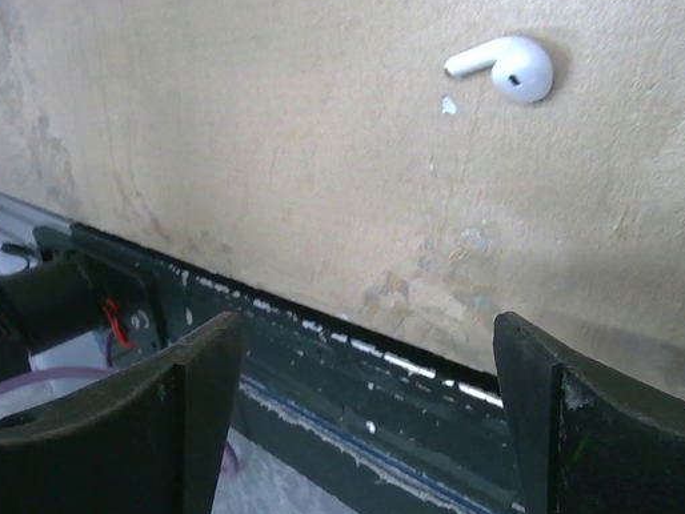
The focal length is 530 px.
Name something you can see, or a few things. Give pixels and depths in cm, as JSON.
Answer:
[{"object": "white earbud", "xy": [511, 65], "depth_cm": 13.6}]

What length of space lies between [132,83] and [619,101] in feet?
0.826

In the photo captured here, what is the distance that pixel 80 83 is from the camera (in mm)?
336

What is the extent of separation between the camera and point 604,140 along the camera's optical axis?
0.448 feet

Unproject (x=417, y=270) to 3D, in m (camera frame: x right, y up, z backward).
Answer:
(0.029, -0.005, -0.199)

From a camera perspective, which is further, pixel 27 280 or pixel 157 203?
pixel 27 280

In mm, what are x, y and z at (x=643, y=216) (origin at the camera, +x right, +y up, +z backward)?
(81, 11, -137)

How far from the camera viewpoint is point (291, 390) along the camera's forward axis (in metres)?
0.288

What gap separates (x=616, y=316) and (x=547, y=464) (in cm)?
6.7

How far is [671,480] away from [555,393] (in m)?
0.039

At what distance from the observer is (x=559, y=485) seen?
0.097 m

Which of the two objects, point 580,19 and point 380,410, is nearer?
point 580,19

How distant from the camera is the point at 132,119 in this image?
307 millimetres

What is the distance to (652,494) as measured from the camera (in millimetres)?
65

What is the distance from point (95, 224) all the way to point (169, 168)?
14.3cm

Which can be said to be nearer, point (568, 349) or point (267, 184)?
point (568, 349)

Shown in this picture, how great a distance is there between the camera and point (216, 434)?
0.413 ft

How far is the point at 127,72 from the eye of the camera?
293 mm
